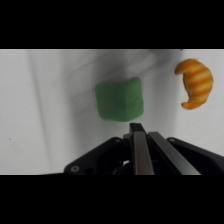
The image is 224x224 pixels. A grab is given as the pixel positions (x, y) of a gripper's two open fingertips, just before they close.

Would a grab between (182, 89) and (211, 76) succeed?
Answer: Yes

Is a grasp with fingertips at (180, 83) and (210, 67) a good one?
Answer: Yes

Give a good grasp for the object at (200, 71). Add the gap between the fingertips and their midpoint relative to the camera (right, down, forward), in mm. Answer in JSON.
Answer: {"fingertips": [[179, 82], [211, 69]], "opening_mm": 77, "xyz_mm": [183, -83, 267]}

